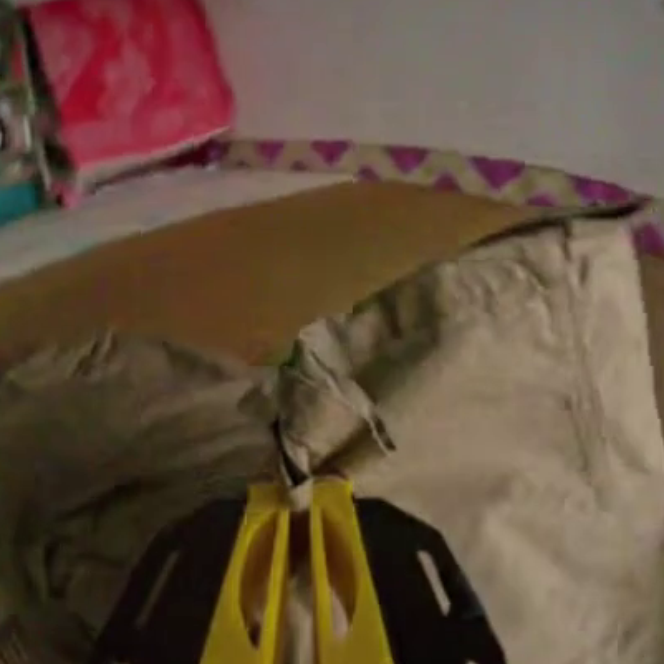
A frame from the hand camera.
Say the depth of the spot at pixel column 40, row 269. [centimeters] 124.6 cm
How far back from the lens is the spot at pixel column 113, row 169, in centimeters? 230.8 cm
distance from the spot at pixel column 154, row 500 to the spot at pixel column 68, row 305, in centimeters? 71.6 cm
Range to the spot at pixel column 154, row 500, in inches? 15.9 in
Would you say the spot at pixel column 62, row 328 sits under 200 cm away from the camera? yes
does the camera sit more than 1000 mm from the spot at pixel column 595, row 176 yes
